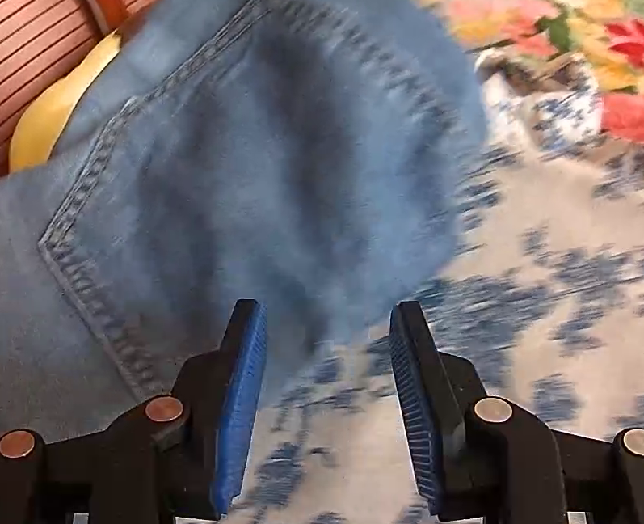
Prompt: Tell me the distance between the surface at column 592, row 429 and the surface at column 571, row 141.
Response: approximately 49.0 centimetres

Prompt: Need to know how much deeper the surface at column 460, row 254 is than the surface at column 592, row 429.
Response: approximately 6.1 centimetres

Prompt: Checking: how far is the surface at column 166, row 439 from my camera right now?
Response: approximately 7.9 centimetres

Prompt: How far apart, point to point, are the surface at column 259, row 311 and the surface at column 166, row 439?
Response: approximately 4.9 centimetres

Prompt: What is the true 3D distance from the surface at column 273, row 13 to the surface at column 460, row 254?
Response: approximately 13.0 centimetres

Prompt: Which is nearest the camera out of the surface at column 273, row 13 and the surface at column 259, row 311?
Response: the surface at column 259, row 311

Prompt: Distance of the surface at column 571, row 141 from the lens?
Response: approximately 54.9 centimetres

